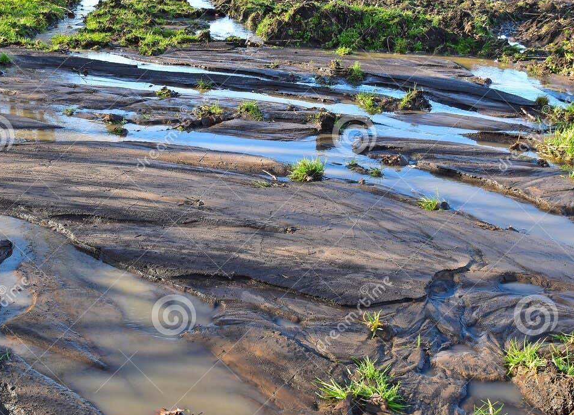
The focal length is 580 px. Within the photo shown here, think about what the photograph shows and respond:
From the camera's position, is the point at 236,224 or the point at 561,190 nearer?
the point at 236,224

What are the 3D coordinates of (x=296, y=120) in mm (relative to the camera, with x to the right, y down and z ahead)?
(147, -1485, 10174)

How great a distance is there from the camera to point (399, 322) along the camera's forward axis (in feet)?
15.1

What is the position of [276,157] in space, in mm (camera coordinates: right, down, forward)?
(-163, -706, 8411)

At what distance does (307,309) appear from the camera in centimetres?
471

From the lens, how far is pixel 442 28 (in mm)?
18890

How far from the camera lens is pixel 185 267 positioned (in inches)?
202

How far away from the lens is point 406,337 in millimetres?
4456

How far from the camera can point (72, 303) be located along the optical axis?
456 centimetres

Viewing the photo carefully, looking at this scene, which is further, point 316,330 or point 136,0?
point 136,0

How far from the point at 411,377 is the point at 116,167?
15.6ft

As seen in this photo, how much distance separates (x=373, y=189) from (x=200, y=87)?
6.12 m

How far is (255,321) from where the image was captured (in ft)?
14.7

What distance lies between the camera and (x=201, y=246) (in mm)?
5472

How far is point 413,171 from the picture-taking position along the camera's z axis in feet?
27.2

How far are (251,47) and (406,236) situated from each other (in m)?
12.1

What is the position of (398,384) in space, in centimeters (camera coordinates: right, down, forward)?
(75, 121, 394)

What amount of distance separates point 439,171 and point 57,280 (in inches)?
217

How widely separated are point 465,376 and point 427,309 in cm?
78

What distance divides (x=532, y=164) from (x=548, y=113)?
3.37 m

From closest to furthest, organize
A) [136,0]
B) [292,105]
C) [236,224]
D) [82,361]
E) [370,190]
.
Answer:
1. [82,361]
2. [236,224]
3. [370,190]
4. [292,105]
5. [136,0]

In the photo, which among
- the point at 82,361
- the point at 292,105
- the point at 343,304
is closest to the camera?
the point at 82,361

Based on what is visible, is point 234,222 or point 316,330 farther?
point 234,222
